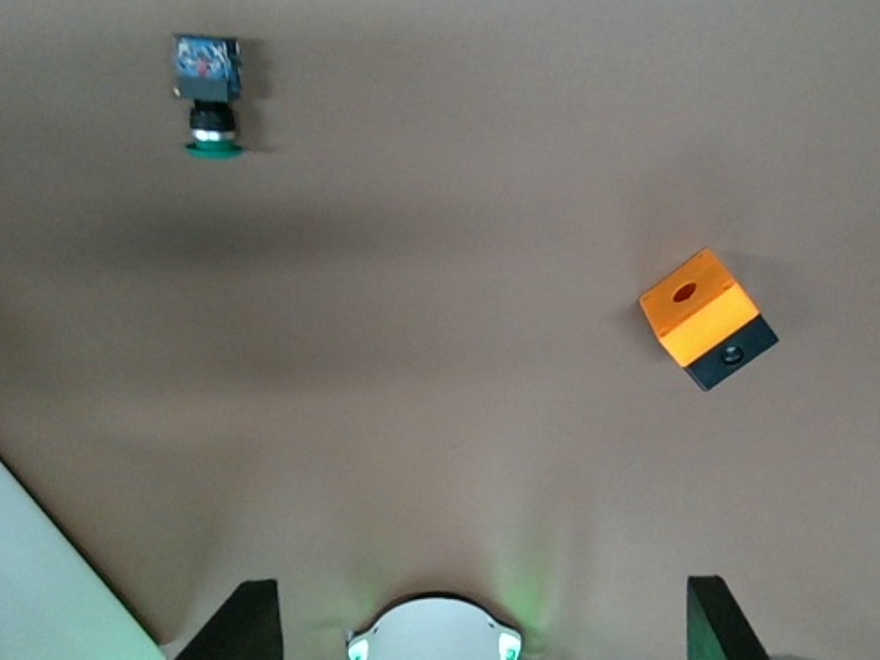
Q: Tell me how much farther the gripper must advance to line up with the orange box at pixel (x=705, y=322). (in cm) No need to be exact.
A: Around 36 centimetres forward.
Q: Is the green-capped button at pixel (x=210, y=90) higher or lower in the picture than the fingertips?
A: The green-capped button at pixel (x=210, y=90) is higher in the picture.
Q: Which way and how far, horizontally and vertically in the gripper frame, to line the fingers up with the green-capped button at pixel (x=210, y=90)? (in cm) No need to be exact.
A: The gripper should go 20 centimetres to the left and 19 centimetres up.
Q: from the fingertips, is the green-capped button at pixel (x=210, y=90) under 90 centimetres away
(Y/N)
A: Y.
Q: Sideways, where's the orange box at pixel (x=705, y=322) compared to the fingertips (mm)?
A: Should be 146 millimetres to the right.
